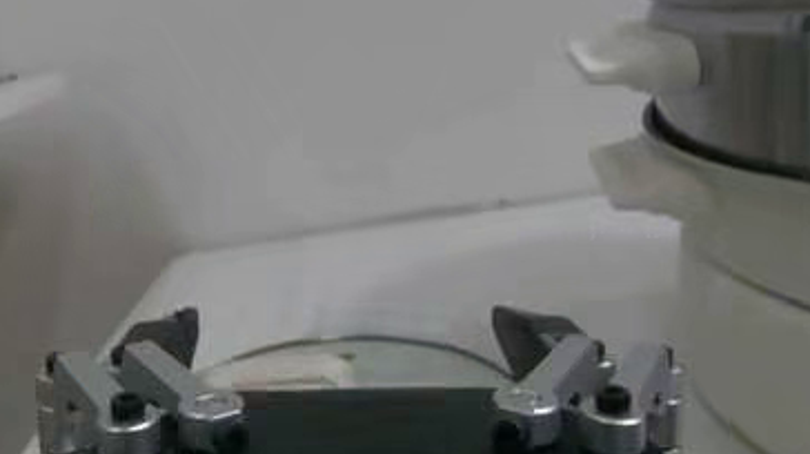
> The handle near (641, 58): how long? Roughly is fine. Say it as you would aloud.
Five centimetres
> Find the depth of the handle near (641, 58). Roughly is fine. Say it as you would aloud.
Thirty-two centimetres
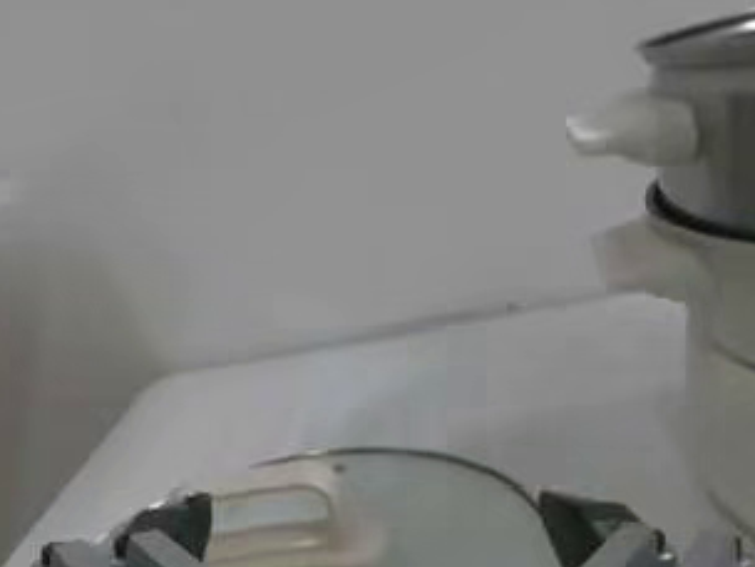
> Find the depth of the handle near (639, 128). Roughly is fine. Say it as you would aloud.
Thirty-three centimetres
